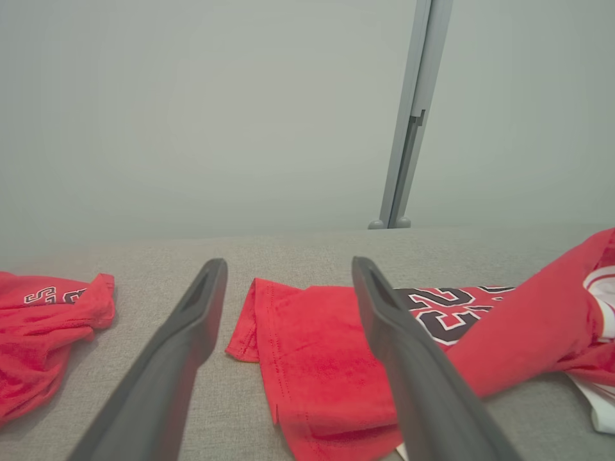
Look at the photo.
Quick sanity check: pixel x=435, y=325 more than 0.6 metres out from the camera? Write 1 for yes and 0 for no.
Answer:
0
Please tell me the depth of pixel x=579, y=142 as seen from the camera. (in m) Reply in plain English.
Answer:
0.787 metres or so.
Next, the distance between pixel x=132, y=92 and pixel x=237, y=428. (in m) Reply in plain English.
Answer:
About 0.601 metres.
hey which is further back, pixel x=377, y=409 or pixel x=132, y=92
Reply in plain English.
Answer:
Pixel x=132, y=92 is deeper.
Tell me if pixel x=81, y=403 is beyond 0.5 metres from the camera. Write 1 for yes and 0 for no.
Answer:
0
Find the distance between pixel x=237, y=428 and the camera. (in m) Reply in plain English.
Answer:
It's roughly 0.210 metres from the lens.
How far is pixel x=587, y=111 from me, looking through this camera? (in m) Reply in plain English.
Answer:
Its depth is about 0.750 metres.
